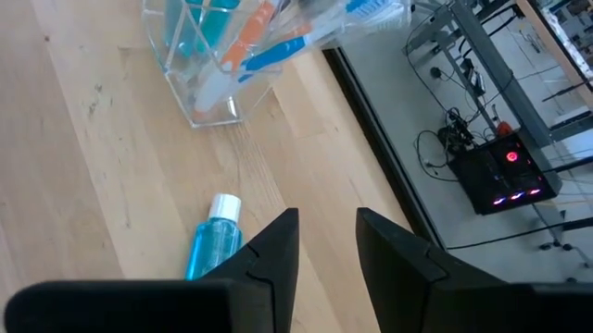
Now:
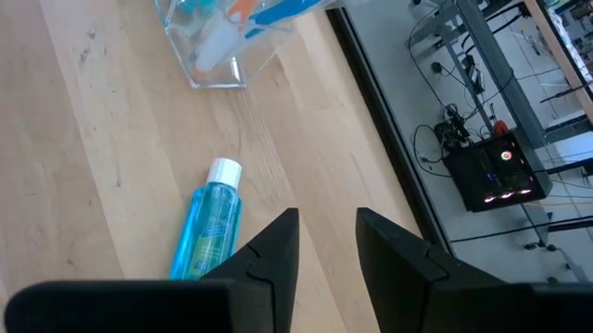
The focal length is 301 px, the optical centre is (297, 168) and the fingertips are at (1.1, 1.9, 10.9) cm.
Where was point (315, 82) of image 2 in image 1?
[309, 110]
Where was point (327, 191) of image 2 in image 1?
[325, 213]
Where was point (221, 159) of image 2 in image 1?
[222, 195]
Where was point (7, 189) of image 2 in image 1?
[30, 237]
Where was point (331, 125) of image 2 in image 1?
[326, 149]
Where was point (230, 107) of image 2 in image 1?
[228, 142]
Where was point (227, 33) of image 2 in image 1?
[221, 79]
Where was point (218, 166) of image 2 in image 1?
[218, 202]
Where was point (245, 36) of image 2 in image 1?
[238, 80]
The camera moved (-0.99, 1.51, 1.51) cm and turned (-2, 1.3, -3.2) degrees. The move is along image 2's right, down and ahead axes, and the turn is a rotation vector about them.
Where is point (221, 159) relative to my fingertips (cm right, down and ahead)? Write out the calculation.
In image 1: (222, 195)
Lens distortion: small
With the camera's turn undone = (222, 195) rotated by (2, -1.3, 3.2) degrees = (214, 180)
Disparity in y = 180 − 159 = 21 px
Pixels from centre = 180 − 168 = 12 px
Depth = (focal length × move down − pixels from centre × move ahead) ÷ disparity = (301 × 1.51 − 12 × 1.51) ÷ 21 = (454.51 − 18.12) ÷ 21 = 436.39 ÷ 21 = 20.8 cm
Right of the camera = (x − centre x) × depth ÷ focal length = (221 − 297) × 20.8 ÷ 301 = -5.3 cm
Down from the camera = (y − centre y) × depth ÷ focal length = (159 − 168) × 20.8 ÷ 301 = -0.6 cm
Offset = (right, down, depth) − fingertips = (-5.3, -0.6, 20.8) − (1.1, 1.9, 10.9) = (-6.4, -2.5, 9.9) cm
Between the fingers? no
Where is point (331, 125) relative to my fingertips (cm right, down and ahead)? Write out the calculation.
In image 1: (326, 149)
Lens distortion: small
With the camera's turn undone = (326, 149) rotated by (2, -1.3, 3.2) degrees = (321, 140)
Disparity in y = 140 − 125 = 15 px
Pixels from centre = 140 − 168 = -28 px
Depth = (focal length × move down − pixels from centre × move ahead) ÷ disparity = (301 × 1.51 − (-28) × 1.51) ÷ 15 = (454.51 − (-42.28)) ÷ 15 = 496.79 ÷ 15 = 33.1 cm
Right of the camera = (x − centre x) × depth ÷ focal length = (331 − 297) × 33.1 ÷ 301 = 3.7 cm
Down from the camera = (y − centre y) × depth ÷ focal length = (125 − 168) × 33.1 ÷ 301 = -4.7 cm
Offset = (right, down, depth) − fingertips = (3.7, -4.7, 33.1) − (1.1, 1.9, 10.9) = (2.6, -6.6, 22.2) cm
Between the fingers? no
